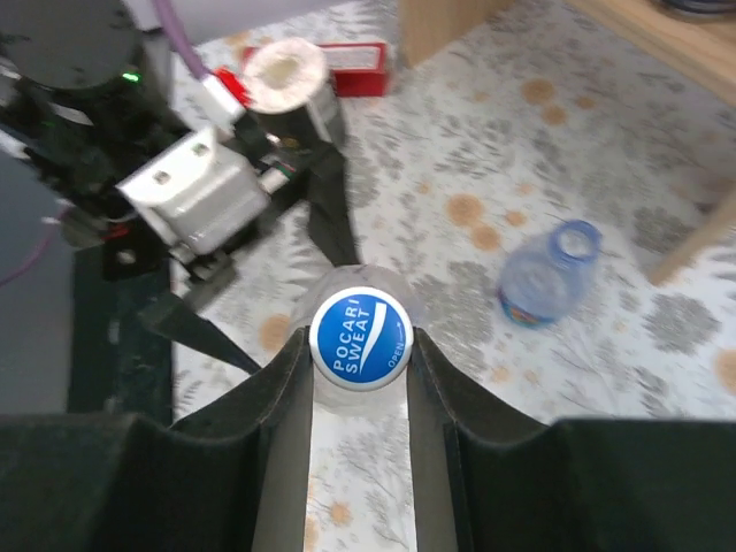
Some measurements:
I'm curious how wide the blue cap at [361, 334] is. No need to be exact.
30 millimeters or so.
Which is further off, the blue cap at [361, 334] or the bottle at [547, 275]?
It would be the bottle.
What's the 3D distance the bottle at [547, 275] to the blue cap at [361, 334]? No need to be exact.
I get 229 millimeters.
